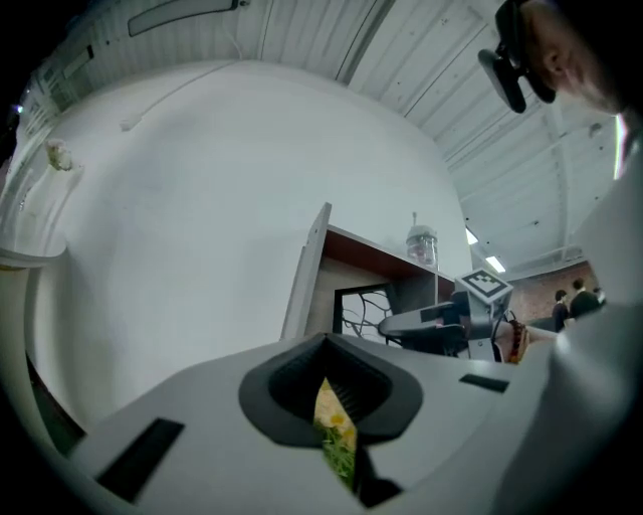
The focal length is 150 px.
From the camera's viewpoint, is pixel <203, 202> closer in than pixel <271, 165>?
[A] Yes [B] No
A
Could you estimate how far pixel <386, 183> is from the camera?
[A] 34.0 cm [B] 12.7 cm [C] 20.8 cm [D] 55.5 cm
D
Straight-line distance, pixel <386, 183> to pixel <192, 267>?
[A] 702.9 cm [B] 150.6 cm [C] 325.4 cm [D] 69.7 cm
D
Find the depth of pixel <250, 218>.
[A] 34.8 cm [B] 59.2 cm
A
